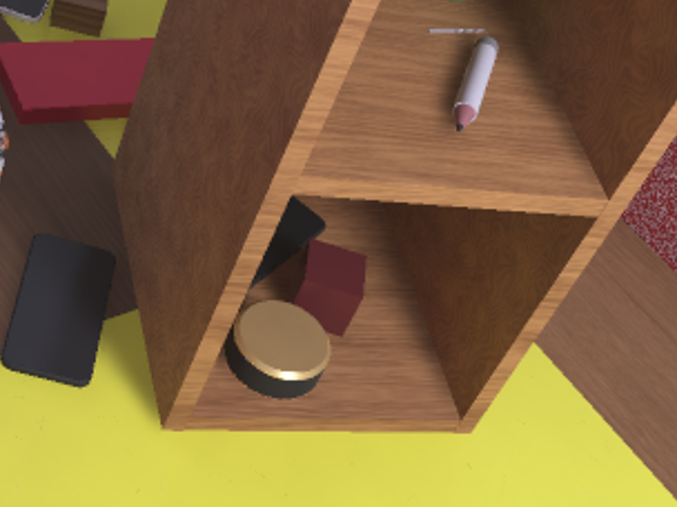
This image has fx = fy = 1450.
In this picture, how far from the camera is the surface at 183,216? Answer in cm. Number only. 113
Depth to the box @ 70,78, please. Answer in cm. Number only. 137
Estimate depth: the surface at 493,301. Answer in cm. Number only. 121
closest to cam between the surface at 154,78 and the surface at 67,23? surface at 154,78
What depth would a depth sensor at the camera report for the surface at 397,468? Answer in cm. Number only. 121
